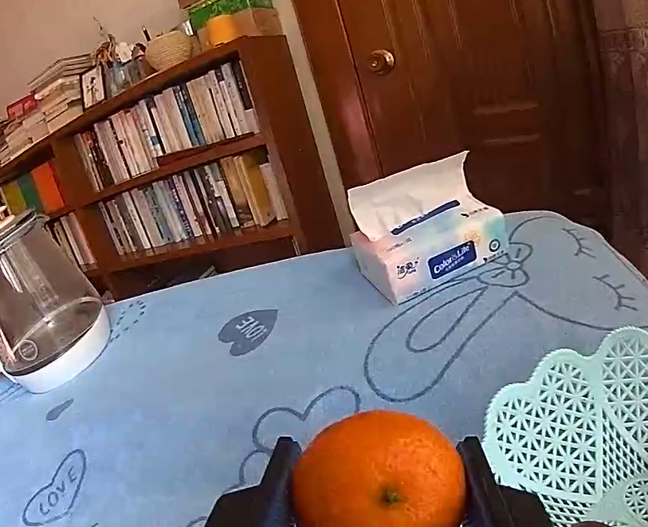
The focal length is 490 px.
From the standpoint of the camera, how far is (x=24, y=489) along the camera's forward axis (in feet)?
1.108

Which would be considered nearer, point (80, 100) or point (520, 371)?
point (520, 371)

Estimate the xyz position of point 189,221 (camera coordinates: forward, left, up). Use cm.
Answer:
(152.4, 42.9, 14.1)

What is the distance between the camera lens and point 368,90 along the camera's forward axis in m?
1.333

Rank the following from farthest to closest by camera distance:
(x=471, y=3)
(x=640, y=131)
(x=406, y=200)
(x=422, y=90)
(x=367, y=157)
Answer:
(x=367, y=157), (x=422, y=90), (x=471, y=3), (x=640, y=131), (x=406, y=200)

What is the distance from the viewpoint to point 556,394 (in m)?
0.221

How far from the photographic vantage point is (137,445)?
0.354 m

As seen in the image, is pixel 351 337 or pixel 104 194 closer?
pixel 351 337

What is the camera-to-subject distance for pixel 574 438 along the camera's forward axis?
214 mm

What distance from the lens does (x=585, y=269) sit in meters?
0.387

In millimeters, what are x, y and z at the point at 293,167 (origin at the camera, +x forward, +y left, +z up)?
(1319, 84, 261)

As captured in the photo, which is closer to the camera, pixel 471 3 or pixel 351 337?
pixel 351 337

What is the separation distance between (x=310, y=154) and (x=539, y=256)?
1046mm

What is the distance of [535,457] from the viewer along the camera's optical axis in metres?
0.207

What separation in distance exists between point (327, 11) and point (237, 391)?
120.7 cm

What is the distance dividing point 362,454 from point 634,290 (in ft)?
1.154

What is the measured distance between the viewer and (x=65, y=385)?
48.4 centimetres

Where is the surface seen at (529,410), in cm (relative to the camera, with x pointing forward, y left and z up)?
(21.5, -10.0, -7.0)

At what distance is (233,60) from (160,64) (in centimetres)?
21.3

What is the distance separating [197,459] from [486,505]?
0.932ft

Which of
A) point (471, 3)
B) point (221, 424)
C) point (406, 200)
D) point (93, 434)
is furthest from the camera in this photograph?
point (471, 3)

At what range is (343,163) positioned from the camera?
4.768ft

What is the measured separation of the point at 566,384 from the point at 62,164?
1710 mm
